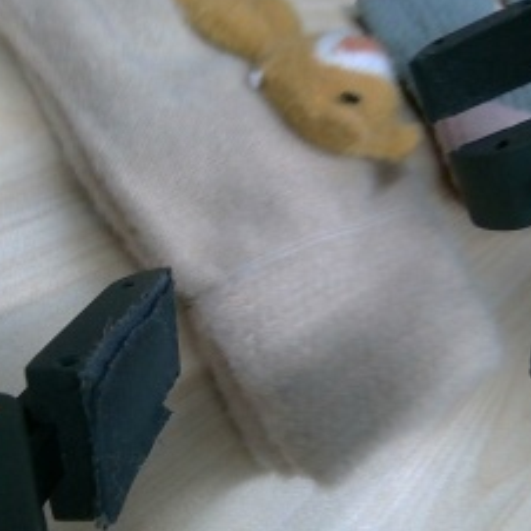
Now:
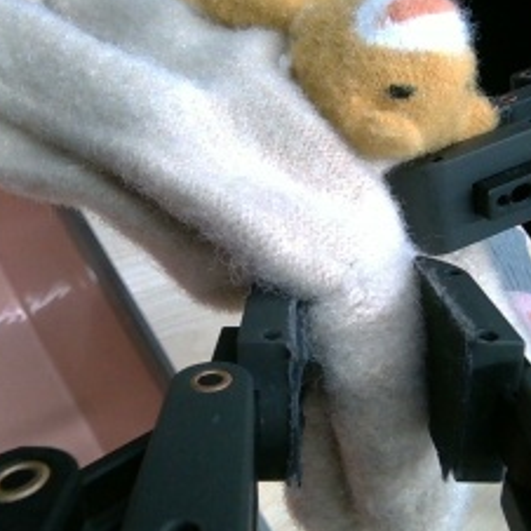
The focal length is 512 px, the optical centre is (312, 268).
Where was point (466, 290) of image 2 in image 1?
on the gripper
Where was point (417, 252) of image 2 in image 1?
moved
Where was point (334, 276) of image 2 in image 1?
moved
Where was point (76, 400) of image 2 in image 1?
out of view
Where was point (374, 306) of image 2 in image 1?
moved
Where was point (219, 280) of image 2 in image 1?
moved
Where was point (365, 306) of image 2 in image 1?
moved
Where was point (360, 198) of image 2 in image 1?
moved
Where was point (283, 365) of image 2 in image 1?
on the gripper
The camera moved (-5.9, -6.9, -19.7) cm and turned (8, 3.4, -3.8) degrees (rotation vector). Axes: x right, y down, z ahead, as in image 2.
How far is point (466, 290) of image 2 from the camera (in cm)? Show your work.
Same point in image 1: it moves with the camera, so can't triangulate
Estimated depth ~ 8.7 cm
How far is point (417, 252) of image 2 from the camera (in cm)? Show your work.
Same point in image 1: it moved, so can't triangulate
Estimated depth ~ 12.6 cm
